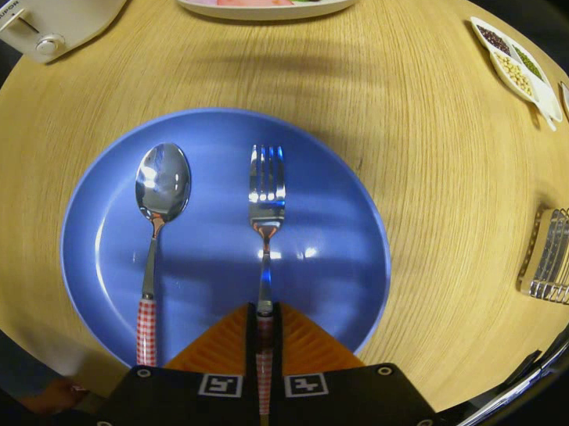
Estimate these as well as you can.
Q: Distance, the round wooden table at (431, 171) to the blue plate at (337, 288)?
A: 114 mm B: 62 mm C: 211 mm
A: A: 114 mm
Q: For the log: distance between the spoon at (159, 226) and the fork at (266, 226)?
A: 99 mm B: 70 mm C: 49 mm D: 141 mm
A: B: 70 mm
Q: Let me know the depth of the spot at pixel (280, 34).
A: 589 mm B: 165 mm C: 312 mm D: 1115 mm
A: B: 165 mm
Q: How far is the spot at pixel (453, 238) from the spot at pixel (245, 173)?
A: 159 mm B: 318 mm
A: A: 159 mm
Q: Please report the distance between the lens and the spot at pixel (453, 238).
A: 426 mm B: 161 mm C: 262 mm D: 99 mm
A: B: 161 mm
Q: Could you tell me how far apart the spot at pixel (280, 34) and the spot at pixel (293, 258) really are?
A: 44 mm B: 202 mm C: 73 mm D: 122 mm
A: B: 202 mm
Q: Quick one: depth of the blue plate at (337, 288)?
A: 151 mm B: 303 mm
A: A: 151 mm
Q: What depth does the camera see the round wooden table at (431, 171) at?
A: 162 mm B: 74 mm
A: A: 162 mm
